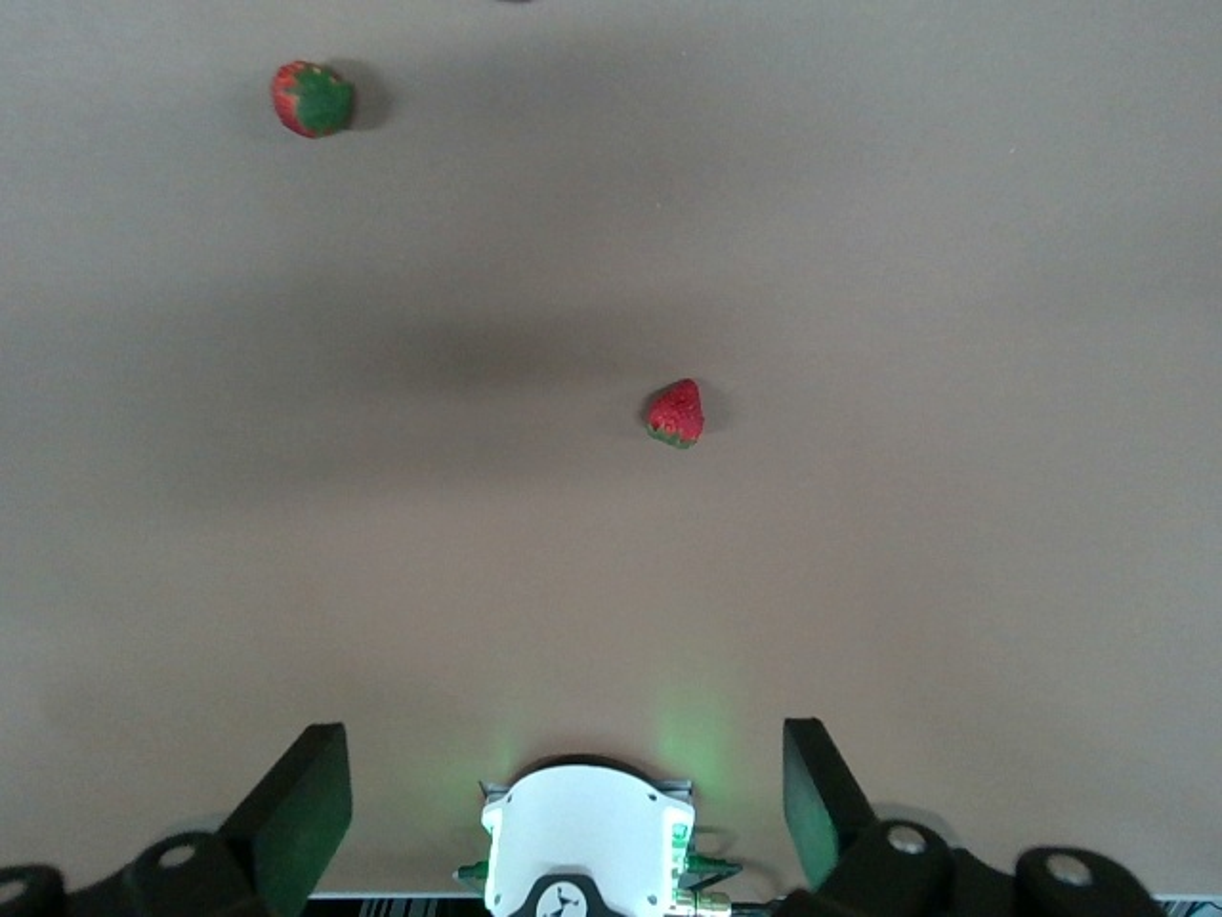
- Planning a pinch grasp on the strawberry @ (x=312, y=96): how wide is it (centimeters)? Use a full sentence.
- The real width of the strawberry @ (x=312, y=96) is roughly 3.3 cm.
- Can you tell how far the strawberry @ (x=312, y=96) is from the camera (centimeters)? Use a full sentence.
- The strawberry @ (x=312, y=96) sits 32.2 cm from the camera.
